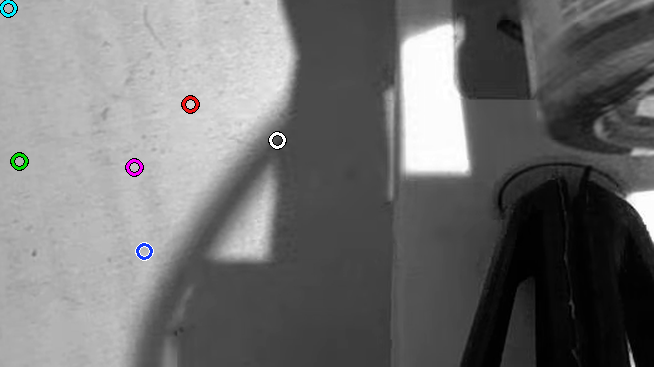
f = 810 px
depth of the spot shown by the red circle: 17 cm.
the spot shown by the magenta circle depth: 17 cm.
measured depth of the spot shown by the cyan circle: 17 cm.
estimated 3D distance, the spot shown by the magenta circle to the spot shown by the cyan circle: 4 cm.
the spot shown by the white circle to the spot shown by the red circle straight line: 2 cm.
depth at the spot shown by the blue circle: 17 cm.
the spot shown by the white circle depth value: 17 cm.
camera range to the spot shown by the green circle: 17 cm.
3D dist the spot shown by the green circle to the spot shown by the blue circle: 3 cm.
